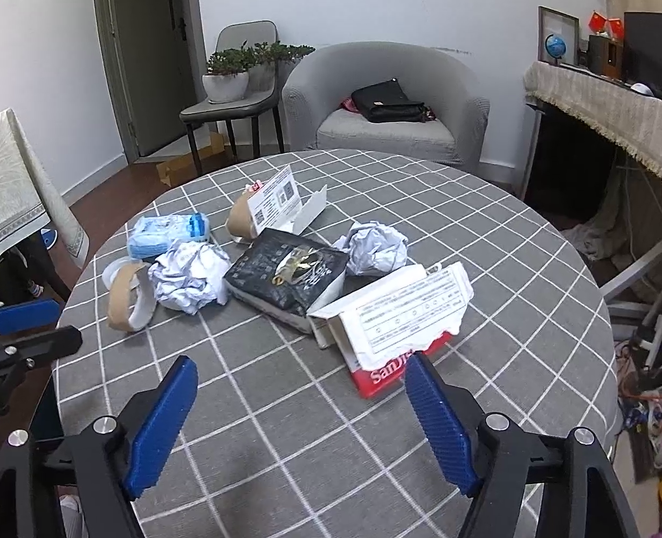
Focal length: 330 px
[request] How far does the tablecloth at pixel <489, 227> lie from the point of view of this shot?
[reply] 0.301 meters.
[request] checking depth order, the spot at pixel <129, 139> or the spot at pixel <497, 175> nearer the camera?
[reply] The spot at pixel <497, 175>.
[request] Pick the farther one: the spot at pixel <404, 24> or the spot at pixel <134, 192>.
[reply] The spot at pixel <134, 192>.
